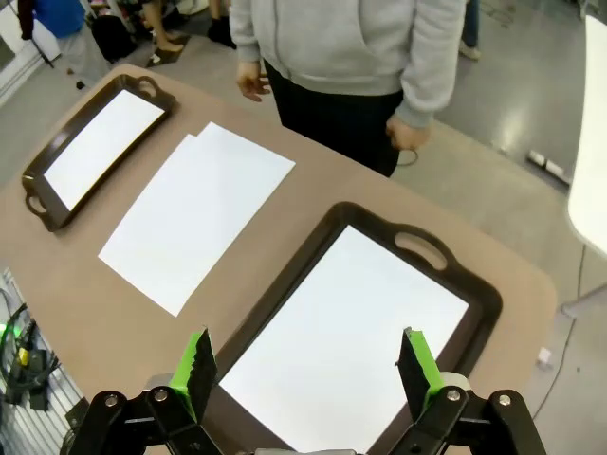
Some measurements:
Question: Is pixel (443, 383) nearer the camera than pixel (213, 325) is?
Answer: Yes

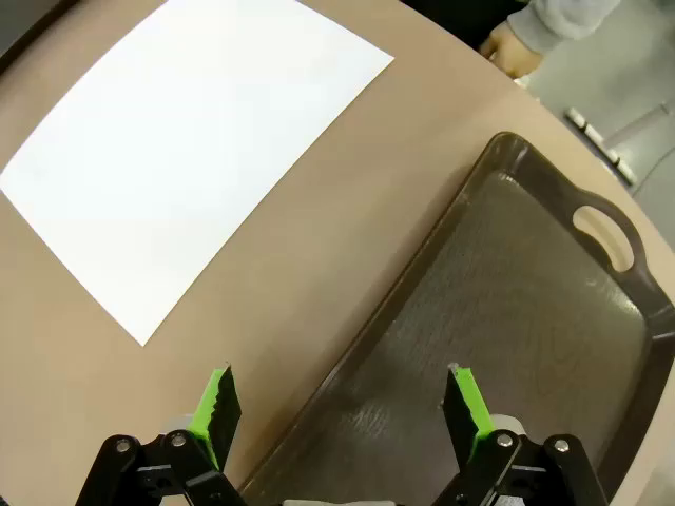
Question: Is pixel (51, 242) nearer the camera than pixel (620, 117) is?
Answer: Yes

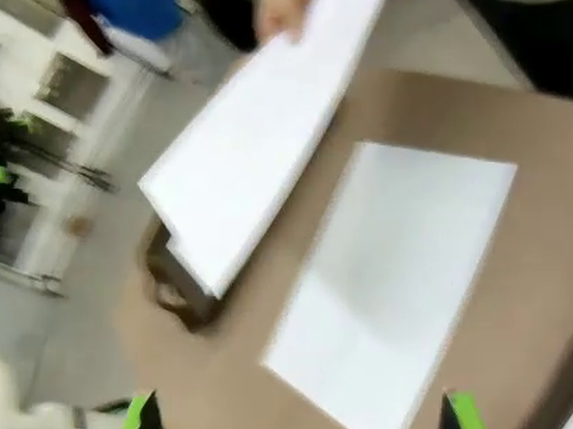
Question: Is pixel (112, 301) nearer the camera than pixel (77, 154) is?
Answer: Yes

